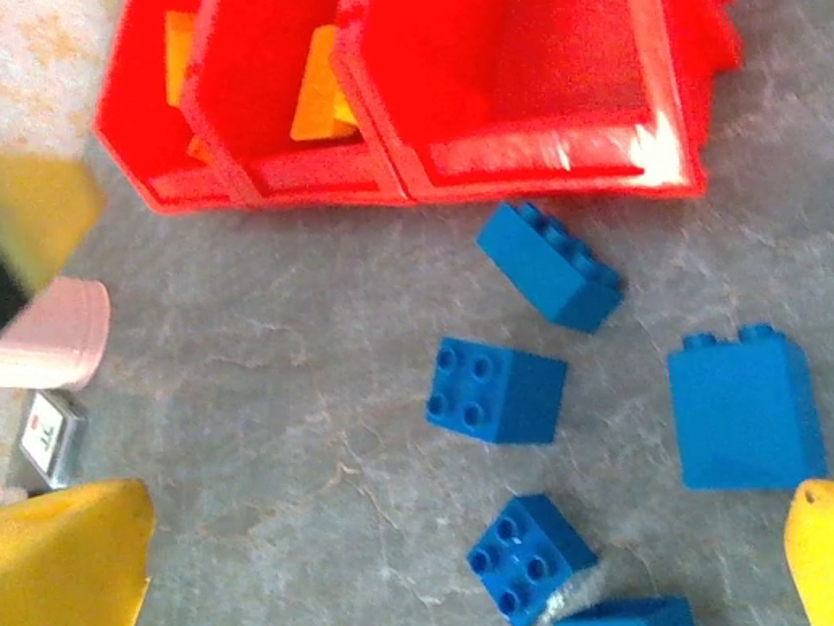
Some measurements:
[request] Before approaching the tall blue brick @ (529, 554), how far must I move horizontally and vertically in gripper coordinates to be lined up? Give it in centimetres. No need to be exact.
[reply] 2 right, 10 down
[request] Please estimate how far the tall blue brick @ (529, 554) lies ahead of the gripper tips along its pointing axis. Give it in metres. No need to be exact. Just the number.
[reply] 0.08
